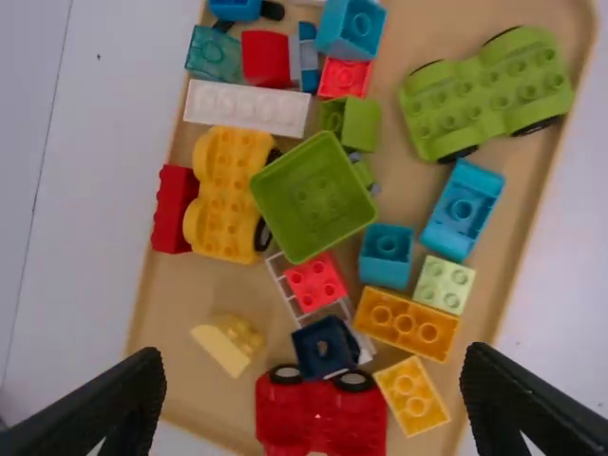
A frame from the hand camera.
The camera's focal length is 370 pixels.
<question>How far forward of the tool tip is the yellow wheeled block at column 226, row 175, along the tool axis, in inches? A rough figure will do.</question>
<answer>8 in.</answer>
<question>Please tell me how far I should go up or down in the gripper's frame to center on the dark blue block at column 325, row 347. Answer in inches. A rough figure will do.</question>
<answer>4 in down.</answer>
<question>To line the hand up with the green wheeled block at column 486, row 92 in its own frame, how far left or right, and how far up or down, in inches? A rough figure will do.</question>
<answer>4 in to the right, 2 in up.</answer>
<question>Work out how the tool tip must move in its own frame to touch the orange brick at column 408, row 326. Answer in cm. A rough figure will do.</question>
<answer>6 cm to the right, 9 cm down, 12 cm forward.</answer>
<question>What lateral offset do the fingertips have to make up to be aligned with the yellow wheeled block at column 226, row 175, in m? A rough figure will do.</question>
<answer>0.06 m to the left.</answer>
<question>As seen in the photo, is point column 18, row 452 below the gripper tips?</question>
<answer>Yes.</answer>
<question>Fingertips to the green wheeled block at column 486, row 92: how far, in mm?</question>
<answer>206 mm.</answer>
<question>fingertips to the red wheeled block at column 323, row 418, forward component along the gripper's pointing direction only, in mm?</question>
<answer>106 mm.</answer>
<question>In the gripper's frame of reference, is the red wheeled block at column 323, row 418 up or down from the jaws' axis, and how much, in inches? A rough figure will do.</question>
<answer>6 in down.</answer>
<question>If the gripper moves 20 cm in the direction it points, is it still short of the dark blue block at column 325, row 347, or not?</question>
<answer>No.</answer>
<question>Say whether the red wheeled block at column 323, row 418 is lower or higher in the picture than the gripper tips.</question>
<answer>Lower.</answer>
